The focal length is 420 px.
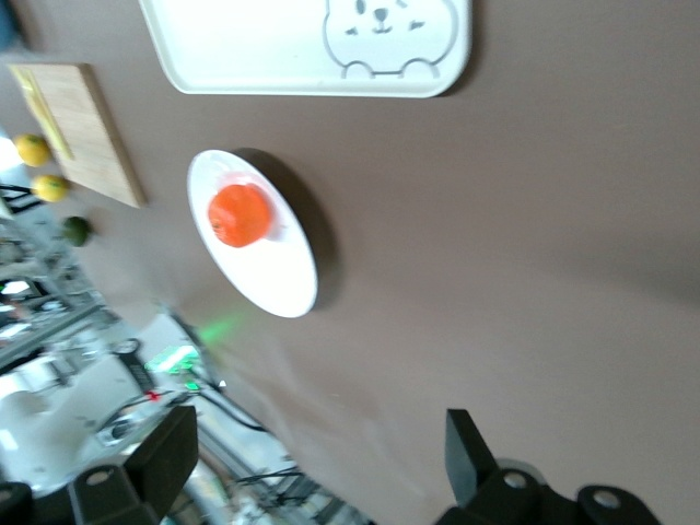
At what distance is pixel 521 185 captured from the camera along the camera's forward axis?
0.971ft

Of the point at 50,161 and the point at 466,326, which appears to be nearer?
the point at 466,326

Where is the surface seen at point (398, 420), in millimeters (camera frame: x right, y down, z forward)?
(61, 208, 563)

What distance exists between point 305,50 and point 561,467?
453 millimetres

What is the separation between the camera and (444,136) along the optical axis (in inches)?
12.42

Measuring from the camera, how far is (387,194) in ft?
1.25

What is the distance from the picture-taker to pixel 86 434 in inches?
33.69

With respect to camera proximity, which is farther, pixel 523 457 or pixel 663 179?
pixel 523 457

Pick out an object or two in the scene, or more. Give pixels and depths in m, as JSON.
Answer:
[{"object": "plate", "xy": [283, 281], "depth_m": 0.548}, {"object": "orange", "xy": [241, 214], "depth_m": 0.467}]

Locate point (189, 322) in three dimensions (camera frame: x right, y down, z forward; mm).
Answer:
(-362, 129, 938)

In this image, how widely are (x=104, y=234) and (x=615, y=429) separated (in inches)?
43.26

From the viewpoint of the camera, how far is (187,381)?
3.297 feet

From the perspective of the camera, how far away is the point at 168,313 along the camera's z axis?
1.01m

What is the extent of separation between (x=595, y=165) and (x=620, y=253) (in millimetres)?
62

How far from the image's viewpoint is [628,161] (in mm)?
247

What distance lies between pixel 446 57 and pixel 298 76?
0.15 metres

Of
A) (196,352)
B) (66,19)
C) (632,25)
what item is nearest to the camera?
(632,25)

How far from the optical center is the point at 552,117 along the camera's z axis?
26.1 centimetres
